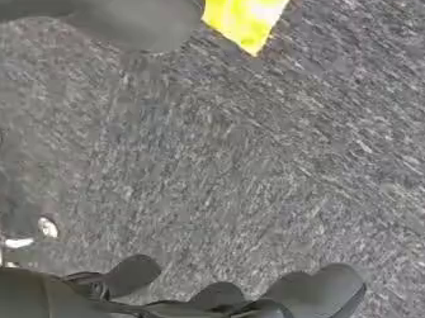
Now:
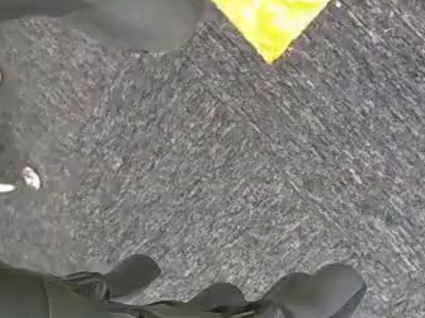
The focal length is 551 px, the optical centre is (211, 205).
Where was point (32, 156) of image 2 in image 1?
[44, 206]
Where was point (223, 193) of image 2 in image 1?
[238, 196]
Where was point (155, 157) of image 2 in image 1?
[163, 177]
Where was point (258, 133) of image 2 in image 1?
[258, 128]
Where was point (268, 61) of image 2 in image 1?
[253, 54]
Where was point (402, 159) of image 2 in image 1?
[407, 117]
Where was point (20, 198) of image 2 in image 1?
[41, 250]
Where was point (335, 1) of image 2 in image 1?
out of view
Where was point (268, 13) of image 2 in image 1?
[243, 7]
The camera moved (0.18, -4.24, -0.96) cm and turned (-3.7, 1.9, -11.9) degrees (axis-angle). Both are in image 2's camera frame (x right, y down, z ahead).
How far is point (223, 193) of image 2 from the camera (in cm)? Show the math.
Match in image 1: (238, 196)
Lens distortion: small
Corrected for the turn = (238, 196) rotated by (3.7, -1.9, 11.9) degrees = (225, 164)
Parallax in y = 164 - 193 = -29 px
Pixels from centre = 164 - 205 = -41 px
Depth = (focal length * move down - pixels from centre * move ahead) / parallax = (551 * (-4.24) - (-41) * (-0.96)) / (-29) = (-2336.24 - 39.36) / (-29) = -2375.6 / (-29) = 81.9 cm
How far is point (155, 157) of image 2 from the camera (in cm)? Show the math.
Match in image 1: (163, 177)
Lens distortion: small
Corrected for the turn = (163, 177) rotated by (3.7, -1.9, 11.9) degrees = (155, 130)
Parallax in y = 130 - 157 = -27 px
Pixels from centre = 130 - 205 = -75 px
Depth = (focal length * move down - pixels from centre * move ahead) / parallax = (551 * (-4.24) - (-75) * (-0.96)) / (-27) = (-2336.24 - 72) / (-27) = -2408.24 / (-27) = 89.2 cm
